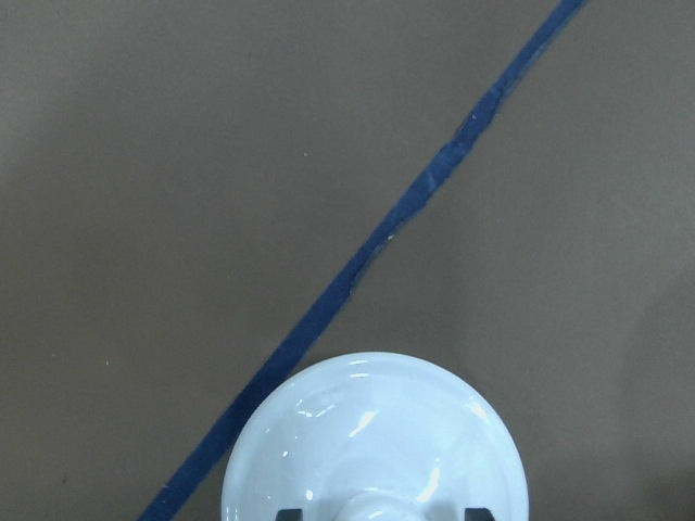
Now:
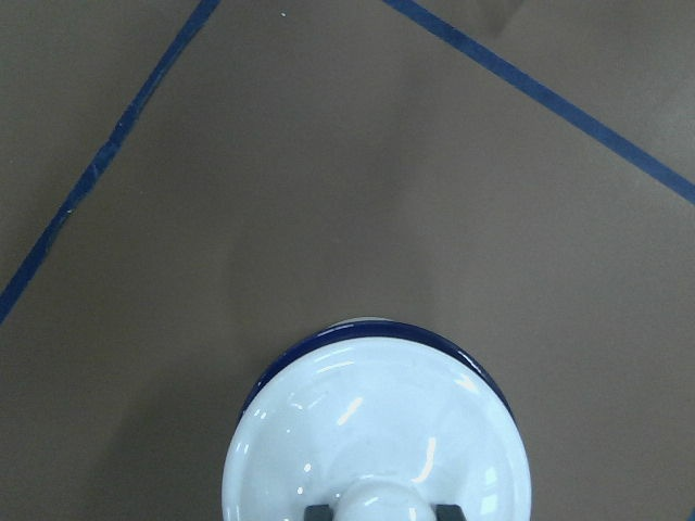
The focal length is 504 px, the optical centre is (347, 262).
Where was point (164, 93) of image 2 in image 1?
[541, 79]
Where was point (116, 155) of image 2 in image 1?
[465, 162]
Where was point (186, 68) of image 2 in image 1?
[574, 47]
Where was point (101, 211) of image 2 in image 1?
[436, 241]
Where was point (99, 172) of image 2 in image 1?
[436, 183]
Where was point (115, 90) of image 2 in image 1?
[469, 67]
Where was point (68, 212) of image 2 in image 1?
[388, 238]
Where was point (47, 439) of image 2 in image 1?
out of view
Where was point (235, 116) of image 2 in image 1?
[641, 123]
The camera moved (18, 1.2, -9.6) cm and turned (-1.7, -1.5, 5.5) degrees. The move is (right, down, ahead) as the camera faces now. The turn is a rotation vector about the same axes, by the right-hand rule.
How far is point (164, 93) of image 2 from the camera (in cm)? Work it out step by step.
Same point in image 1: (541, 79)
Lens distortion: small
With the camera's turn undone = (541, 79) rotated by (1.7, 1.5, -5.5) degrees = (539, 41)
Disparity in x = 539 − 164 = 375 px
Pixels from centre = 539 − 347 = 192 px
Depth = (focal length × move right − pixels from centre × move ahead) / disparity = (504 × 18 − 192 × (-9.6)) / 375 = (9072 − (-1843.2)) / 375 = 10915.2 / 375 = 29.1 cm
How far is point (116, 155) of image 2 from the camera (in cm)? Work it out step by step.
Same point in image 1: (465, 162)
Lens distortion: small
With the camera's turn undone = (465, 162) rotated by (1.7, 1.5, -5.5) degrees = (469, 134)
Disparity in x = 469 − 116 = 353 px
Pixels from centre = 469 − 347 = 122 px
Depth = (focal length × move right − pixels from centre × move ahead) / disparity = (504 × 18 − 122 × (-9.6)) / 353 = (9072 − (-1171.2)) / 353 = 10243.2 / 353 = 29.0 cm
